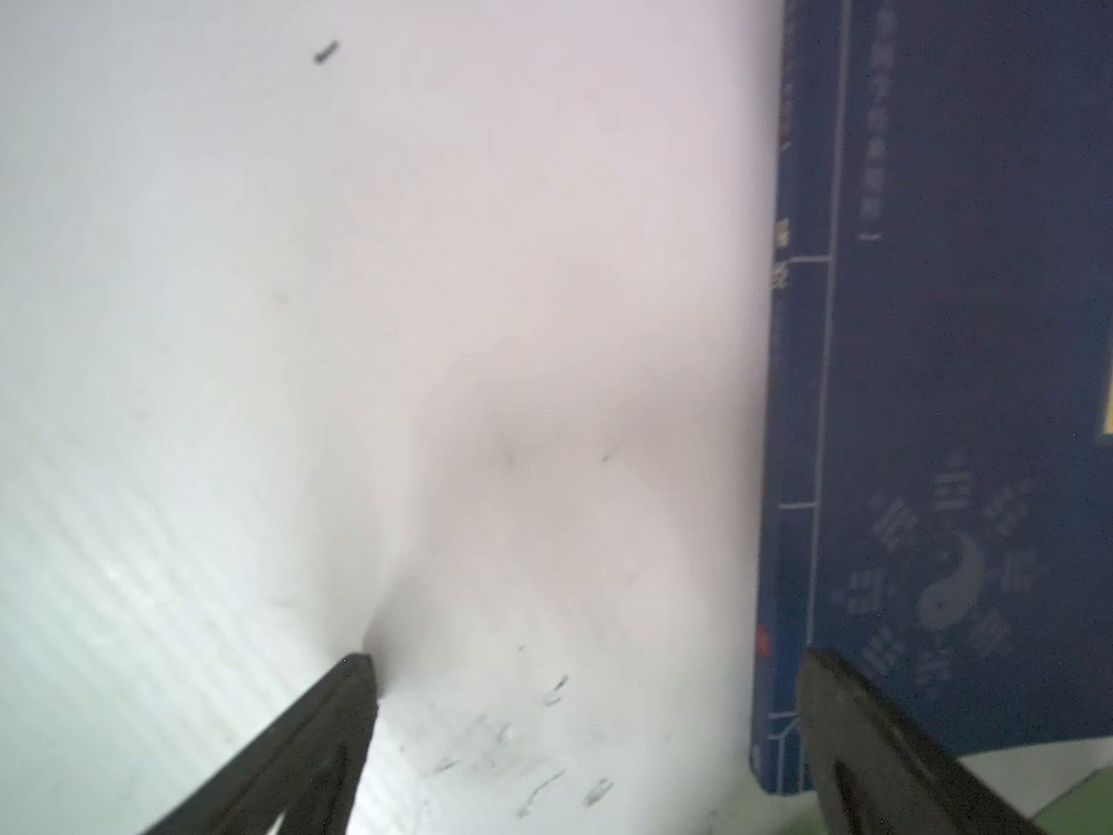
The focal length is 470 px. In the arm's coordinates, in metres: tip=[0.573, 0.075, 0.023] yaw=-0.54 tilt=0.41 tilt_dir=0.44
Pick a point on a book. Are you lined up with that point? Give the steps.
Book: at (1018, 390)
Spot straight below the gripper: (578, 638)
Error right in the picture ≈ 0.103 m
Error up in the picture ≈ 0.052 m
Picture right, in the arm's axes = (cos(yaw), sin(yaw)) = (cos(-0.54), sin(-0.54)) = (0.858, -0.514)
Picture up, in the arm's axes = (-sin(yaw), cos(yaw)) = (0.514, 0.858)
Move = error right * picture right + error up * picture up = 0.103 * (0.858, -0.514) + 0.052 * (0.514, 0.858) = (0.115, -0.008) m
Target = tip + move = (0.573, 0.075) + (0.115, -0.008) = (0.688, 0.067) m
Length of the move = sqrt(0.115^2 + (-0.008)^2) = 0.115 m
Lined up (within 0.02 m)? 0.115 >= 0.02, so no
